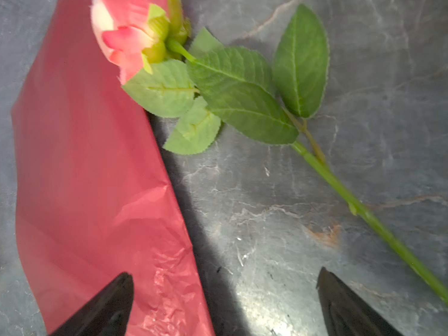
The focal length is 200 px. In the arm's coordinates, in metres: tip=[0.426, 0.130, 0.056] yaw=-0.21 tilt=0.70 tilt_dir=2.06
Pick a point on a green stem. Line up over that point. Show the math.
Green stem: pixel (386, 232)
Spot straight below the gripper: (255, 252)
Error right in the picture ≈ 0.071 m
Error up in the picture ≈ 0.019 m
Picture right, in the arm's axes = (cos(yaw), sin(yaw)) = (cos(-0.21), sin(-0.21)) = (0.978, -0.208)
Picture up, in the arm's axes = (-sin(yaw), cos(yaw)) = (0.208, 0.978)
Move = error right · picture right + error up · picture up = 0.071 · (0.978, -0.208) + 0.019 · (0.208, 0.978) = (0.073, 0.004) m
Goal = tip + move = (0.426, 0.130) + (0.073, 0.004) = (0.499, 0.134) m
Distance to move = √(0.073² + 0.004²) = 0.073 m
Lined up to begin with (within 0.02 m)? 0.073 ≥ 0.02, so no
